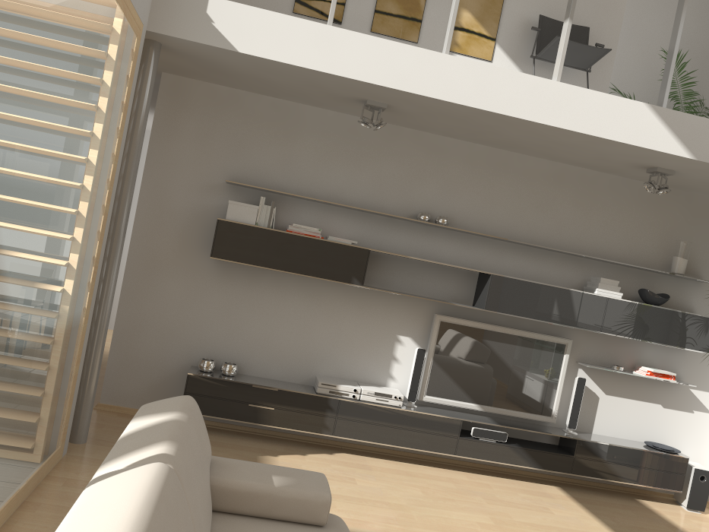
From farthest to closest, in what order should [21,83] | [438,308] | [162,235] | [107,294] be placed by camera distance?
[438,308] > [162,235] > [107,294] > [21,83]

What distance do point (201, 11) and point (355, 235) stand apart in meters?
2.11

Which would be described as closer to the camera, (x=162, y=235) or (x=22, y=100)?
(x=22, y=100)

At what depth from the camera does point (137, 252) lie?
5299mm

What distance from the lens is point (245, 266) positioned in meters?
5.43

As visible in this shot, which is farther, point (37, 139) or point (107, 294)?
point (107, 294)

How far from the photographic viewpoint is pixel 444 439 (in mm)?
5413

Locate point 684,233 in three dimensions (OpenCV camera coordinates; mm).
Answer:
(2897, -283, 5974)

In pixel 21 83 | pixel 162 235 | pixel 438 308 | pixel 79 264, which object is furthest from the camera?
pixel 438 308

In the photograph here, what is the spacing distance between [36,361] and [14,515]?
30.8 inches

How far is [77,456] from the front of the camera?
4.20 metres

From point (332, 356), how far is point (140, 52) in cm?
274

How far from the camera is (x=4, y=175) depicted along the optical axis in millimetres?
2379

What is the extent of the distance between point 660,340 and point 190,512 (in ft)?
15.5

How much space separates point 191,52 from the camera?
14.8 ft

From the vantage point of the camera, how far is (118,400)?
5.32 metres

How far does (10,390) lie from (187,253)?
255cm

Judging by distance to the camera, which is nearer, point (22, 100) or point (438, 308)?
point (22, 100)

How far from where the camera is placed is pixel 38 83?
8.32ft

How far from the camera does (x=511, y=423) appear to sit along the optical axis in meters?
5.64

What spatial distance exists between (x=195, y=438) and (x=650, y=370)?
14.7ft

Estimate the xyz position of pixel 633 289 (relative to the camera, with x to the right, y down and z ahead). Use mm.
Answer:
(2434, 210, 5922)

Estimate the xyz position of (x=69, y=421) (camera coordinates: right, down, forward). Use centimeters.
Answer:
(-176, 96, 413)
